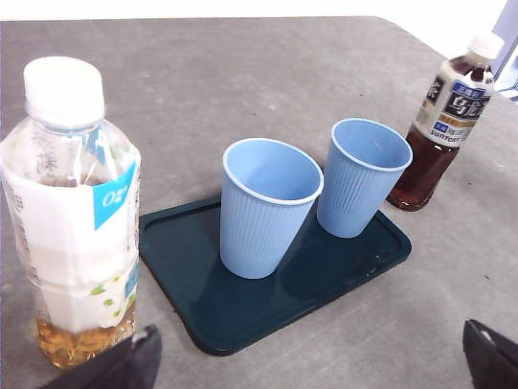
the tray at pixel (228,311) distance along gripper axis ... 9 in.
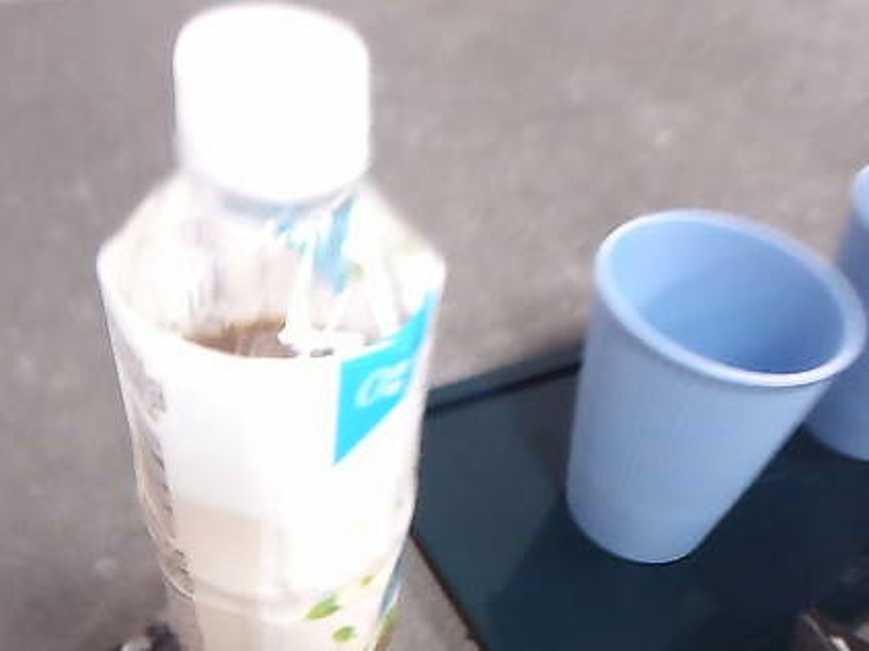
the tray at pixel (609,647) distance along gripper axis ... 7 in.
